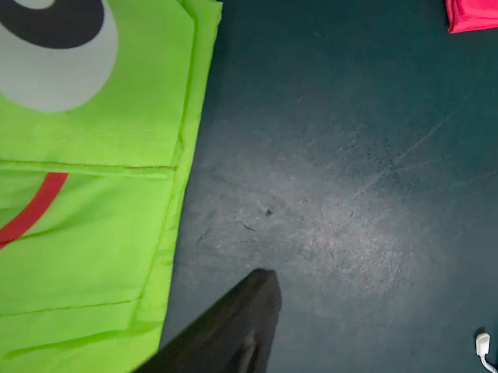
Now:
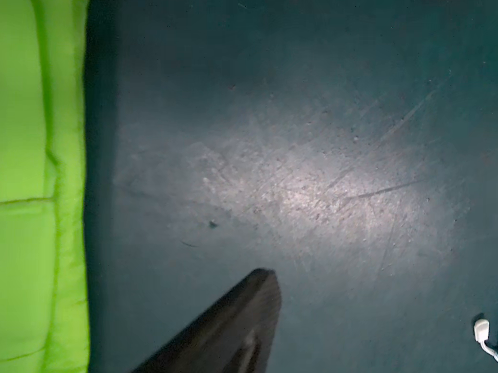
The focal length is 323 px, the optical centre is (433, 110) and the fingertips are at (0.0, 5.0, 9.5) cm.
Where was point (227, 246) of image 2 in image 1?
[277, 233]
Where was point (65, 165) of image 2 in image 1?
[185, 145]
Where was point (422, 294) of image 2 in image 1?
[431, 300]
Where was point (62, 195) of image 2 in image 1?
[179, 167]
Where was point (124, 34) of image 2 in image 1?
[232, 51]
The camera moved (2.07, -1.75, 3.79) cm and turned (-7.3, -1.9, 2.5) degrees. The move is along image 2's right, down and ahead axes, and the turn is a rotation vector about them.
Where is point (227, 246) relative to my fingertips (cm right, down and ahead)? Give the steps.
Same point in image 1: (277, 233)
Lens distortion: small
With the camera's turn undone = (277, 233) rotated by (7.3, 1.9, -2.5) degrees = (300, 192)
Disparity in x = 300 − 227 = 73 px
Pixels from centre = 300 − 433 = -133 px
Depth = (focal length × move right − pixels from centre × move ahead) ÷ disparity = (323 × 2.07 − (-133) × 3.79) ÷ 73 = (668.61 − (-504.07)) ÷ 73 = 1172.68 ÷ 73 = 16.1 cm
Right of the camera ≈ -10.3 cm
Down from the camera ≈ 6.4 cm
From the fingertips = (right, down, depth) − fingertips = (-10.3, 6.4, 16.1) − (0.0, 5.0, 9.5) = (-10.3, 1.4, 6.6) cm
Between the fingers? no
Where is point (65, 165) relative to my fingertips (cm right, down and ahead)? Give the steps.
Same point in image 1: (185, 145)
Lens distortion: small
With the camera's turn undone = (185, 145) rotated by (7.3, 1.9, -2.5) degrees = (204, 114)
Disparity in x = 204 − 65 = 139 px
Pixels from centre = 204 − 433 = -229 px
Depth = (focal length × move right − pixels from centre × move ahead) ÷ disparity = (323 × 2.07 − (-229) × 3.79) ÷ 139 = (668.61 − (-867.91)) ÷ 139 = 1536.52 ÷ 139 = 11.1 cm
Right of the camera = (x − centre x) × depth ÷ focal length = (65 − 433) × 11.1 ÷ 323 = -12.6 cm
Down from the camera = (y − centre y) × depth ÷ focal length = (165 − 110) × 11.1 ÷ 323 = 1.9 cm
From the fingertips = (right, down, depth) − fingertips = (-12.6, 1.9, 11.1) − (0.0, 5.0, 9.5) = (-12.6, -3.1, 1.6) cm
Between the fingers? no
